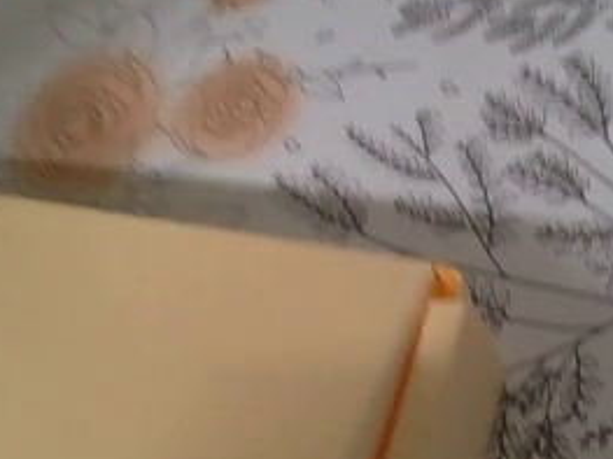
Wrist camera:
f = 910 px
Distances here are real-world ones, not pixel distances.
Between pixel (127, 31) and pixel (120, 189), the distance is 48 millimetres.
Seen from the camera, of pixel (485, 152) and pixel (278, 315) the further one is pixel (485, 152).
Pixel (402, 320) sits 133 millimetres from the camera.
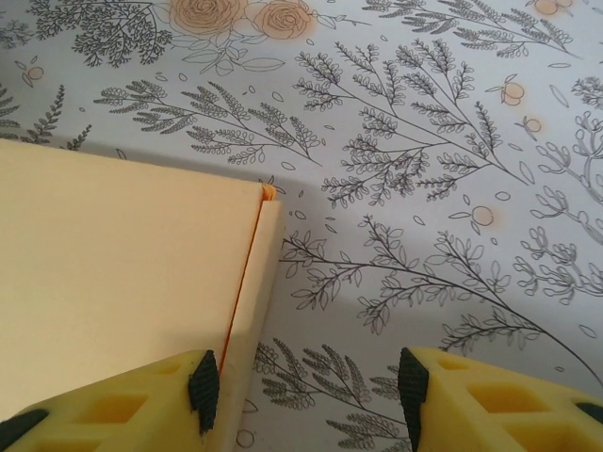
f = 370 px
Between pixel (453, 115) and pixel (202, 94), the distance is 120 millimetres.
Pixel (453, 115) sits 173 millimetres from the camera.
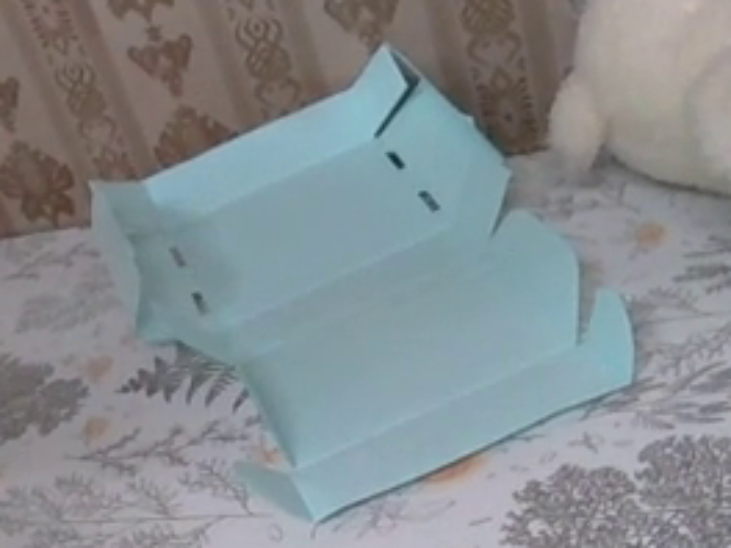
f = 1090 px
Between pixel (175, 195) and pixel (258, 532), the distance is 279 millimetres.
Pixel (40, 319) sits 671 millimetres from the camera.
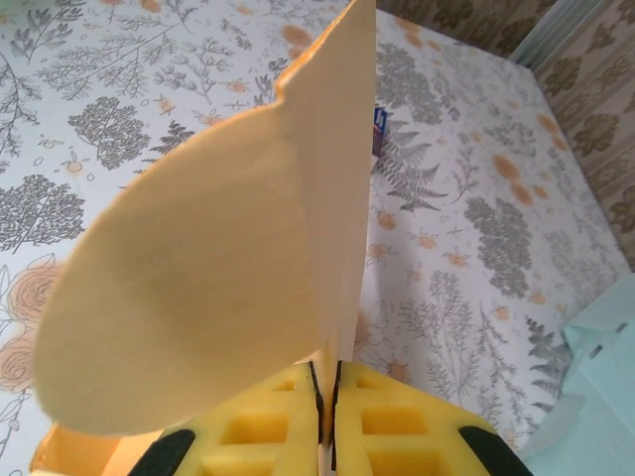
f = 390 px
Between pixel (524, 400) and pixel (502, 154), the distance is 311 millimetres.
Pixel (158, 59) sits 365 millimetres from the camera.
